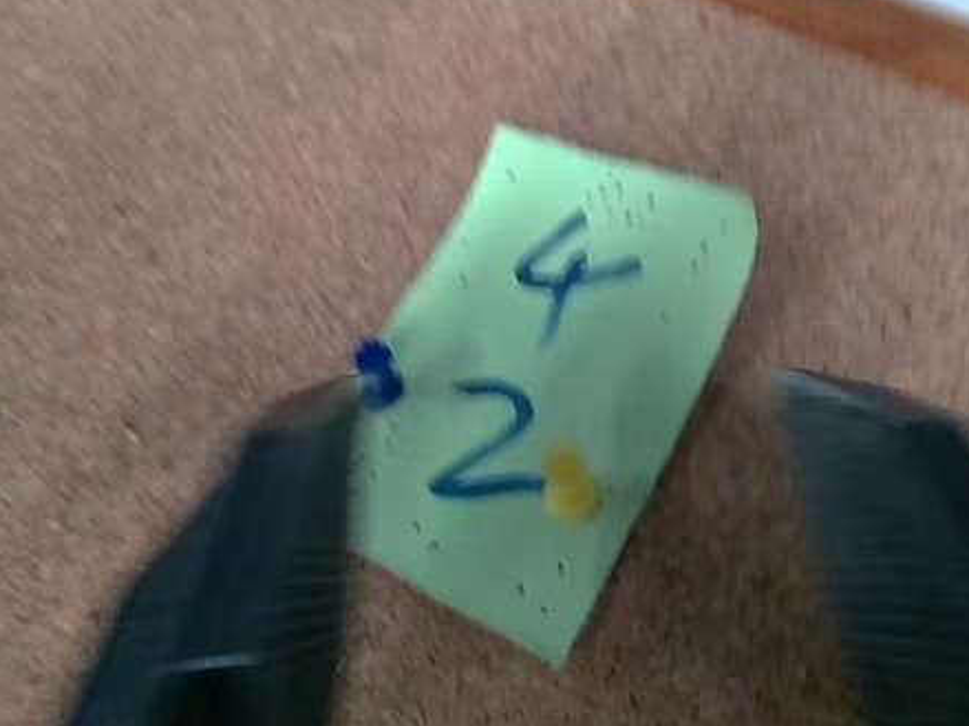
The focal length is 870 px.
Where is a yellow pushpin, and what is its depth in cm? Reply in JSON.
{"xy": [568, 484], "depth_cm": 13.0}
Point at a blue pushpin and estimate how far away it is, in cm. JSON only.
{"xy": [376, 365], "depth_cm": 13.9}
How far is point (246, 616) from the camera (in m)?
0.067
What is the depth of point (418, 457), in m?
0.136
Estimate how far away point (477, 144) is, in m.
0.167
